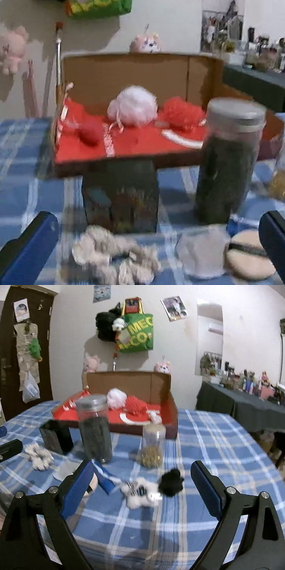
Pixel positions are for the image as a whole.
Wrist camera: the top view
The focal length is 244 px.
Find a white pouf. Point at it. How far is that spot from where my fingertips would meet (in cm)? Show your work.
Where the fingertips would meet: pixel (157, 207), depth ≈ 13.1 cm
White pouf: pixel (132, 107), depth ≈ 45.9 cm
Forward = object depth − fingertip depth = 45.9 − 13.1 = 32.8 cm
Right of the fingertips ≈ -4.9 cm
Down from the fingertips ≈ -10.5 cm
Total distance = √(forward² + right² + down²) = √(32.8² + (-4.9)² + (-10.5)²) = 34.8 cm
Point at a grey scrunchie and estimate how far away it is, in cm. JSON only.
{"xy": [116, 259], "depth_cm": 19.3}
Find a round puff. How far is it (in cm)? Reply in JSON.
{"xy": [249, 259], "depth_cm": 19.2}
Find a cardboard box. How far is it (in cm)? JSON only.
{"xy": [142, 71], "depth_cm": 52.3}
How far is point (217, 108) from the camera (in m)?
0.213
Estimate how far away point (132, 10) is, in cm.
119.4
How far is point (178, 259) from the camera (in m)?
0.207
